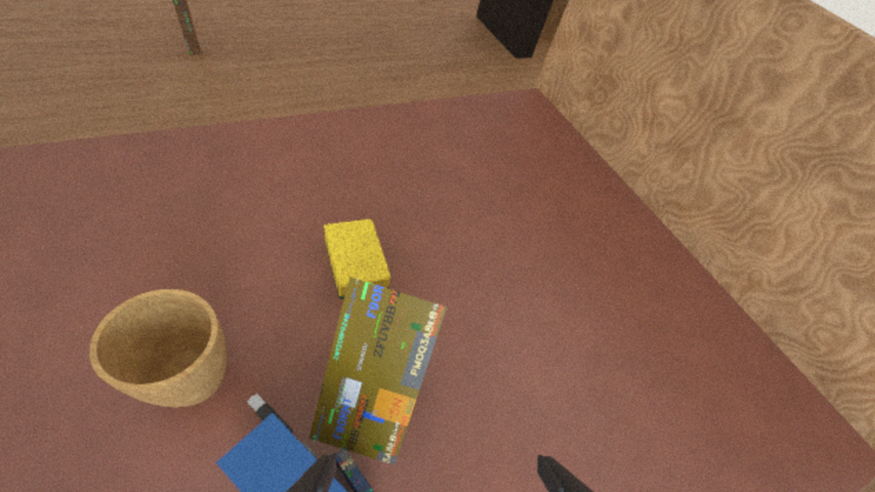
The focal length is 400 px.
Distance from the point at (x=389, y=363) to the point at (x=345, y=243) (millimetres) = 202
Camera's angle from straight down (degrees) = 40
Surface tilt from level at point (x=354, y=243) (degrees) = 0
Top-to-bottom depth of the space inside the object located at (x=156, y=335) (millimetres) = 95
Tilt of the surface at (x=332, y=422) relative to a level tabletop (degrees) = 51
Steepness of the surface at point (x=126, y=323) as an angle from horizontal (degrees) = 87
